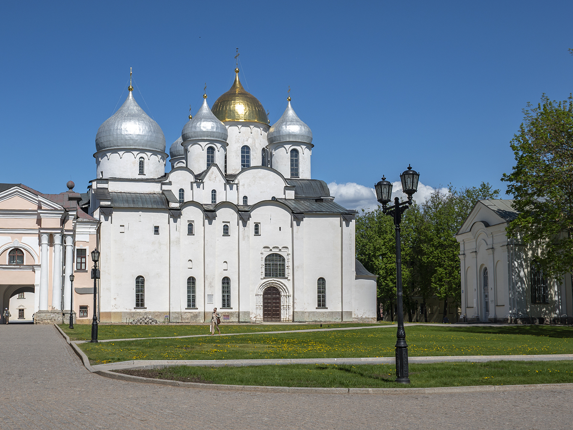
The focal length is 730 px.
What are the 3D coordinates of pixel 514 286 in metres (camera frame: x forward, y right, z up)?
(49.46, 15.09, -4.73)

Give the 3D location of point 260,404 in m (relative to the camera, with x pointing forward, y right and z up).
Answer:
(10.64, -0.39, -2.76)

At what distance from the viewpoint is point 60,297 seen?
170ft

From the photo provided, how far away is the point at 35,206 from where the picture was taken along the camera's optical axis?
169 ft

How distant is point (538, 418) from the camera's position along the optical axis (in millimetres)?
9819

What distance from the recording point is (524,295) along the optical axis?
49716 millimetres

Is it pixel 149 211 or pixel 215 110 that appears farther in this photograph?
pixel 215 110

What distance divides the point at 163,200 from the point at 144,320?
9614mm

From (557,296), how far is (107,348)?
37298 millimetres

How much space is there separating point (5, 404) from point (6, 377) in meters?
3.77

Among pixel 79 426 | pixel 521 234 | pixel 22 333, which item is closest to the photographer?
pixel 79 426

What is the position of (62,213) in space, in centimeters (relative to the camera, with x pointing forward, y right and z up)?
(5113, -1586, 7)

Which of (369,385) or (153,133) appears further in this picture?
(153,133)

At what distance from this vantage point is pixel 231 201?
61.2 metres

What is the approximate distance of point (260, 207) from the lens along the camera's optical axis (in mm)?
59126

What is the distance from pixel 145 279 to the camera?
183 ft

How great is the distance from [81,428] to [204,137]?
2208 inches

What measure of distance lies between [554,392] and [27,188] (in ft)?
152

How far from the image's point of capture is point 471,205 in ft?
226

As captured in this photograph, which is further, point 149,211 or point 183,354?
point 149,211

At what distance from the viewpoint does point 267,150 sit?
67974 millimetres

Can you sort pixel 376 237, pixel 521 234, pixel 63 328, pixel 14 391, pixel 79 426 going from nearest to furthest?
pixel 79 426 → pixel 14 391 → pixel 63 328 → pixel 521 234 → pixel 376 237

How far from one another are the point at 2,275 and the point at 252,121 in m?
26.8
